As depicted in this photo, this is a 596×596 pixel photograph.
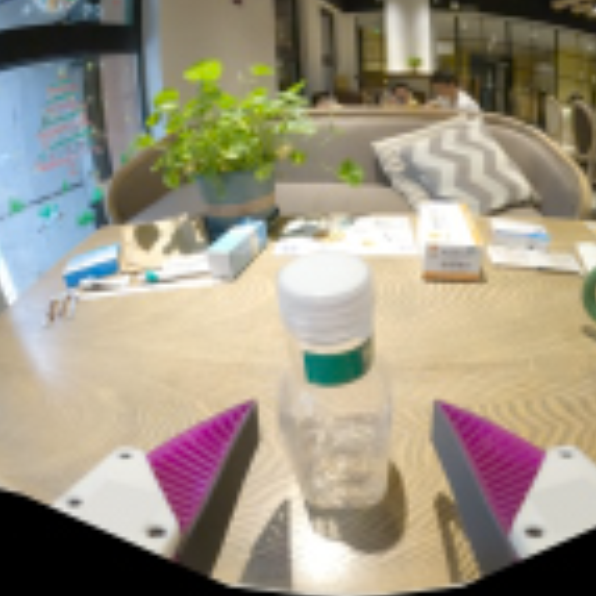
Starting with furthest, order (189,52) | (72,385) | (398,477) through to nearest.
(189,52), (72,385), (398,477)

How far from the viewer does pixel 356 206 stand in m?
1.240

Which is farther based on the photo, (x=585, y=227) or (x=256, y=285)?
(x=585, y=227)

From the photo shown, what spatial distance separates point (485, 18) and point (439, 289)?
6515 mm

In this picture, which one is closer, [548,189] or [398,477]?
[398,477]

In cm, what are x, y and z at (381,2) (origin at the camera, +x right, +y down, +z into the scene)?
(115.9, -469.8, 426.0)

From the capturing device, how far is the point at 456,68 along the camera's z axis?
473.9cm

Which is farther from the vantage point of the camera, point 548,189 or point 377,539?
point 548,189

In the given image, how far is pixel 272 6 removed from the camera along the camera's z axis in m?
2.751

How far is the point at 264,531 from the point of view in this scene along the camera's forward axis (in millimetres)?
201

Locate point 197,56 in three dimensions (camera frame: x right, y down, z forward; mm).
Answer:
(-675, -1459, 1827)

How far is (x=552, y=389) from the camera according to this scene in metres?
0.256

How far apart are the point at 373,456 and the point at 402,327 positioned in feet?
0.673

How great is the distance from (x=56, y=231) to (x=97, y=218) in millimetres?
281

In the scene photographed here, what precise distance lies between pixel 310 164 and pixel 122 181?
78.1 centimetres

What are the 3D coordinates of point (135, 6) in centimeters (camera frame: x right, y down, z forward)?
(-91.3, -143.7, 124.4)

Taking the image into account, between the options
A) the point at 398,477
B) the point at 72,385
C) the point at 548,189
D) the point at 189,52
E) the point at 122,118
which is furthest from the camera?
the point at 189,52

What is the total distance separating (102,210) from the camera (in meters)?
1.489

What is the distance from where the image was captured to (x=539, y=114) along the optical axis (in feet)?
14.875

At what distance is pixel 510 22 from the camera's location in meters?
3.937

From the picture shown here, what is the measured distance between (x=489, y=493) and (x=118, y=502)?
104 mm

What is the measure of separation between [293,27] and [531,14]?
3944 mm

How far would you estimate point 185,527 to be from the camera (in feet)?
0.250
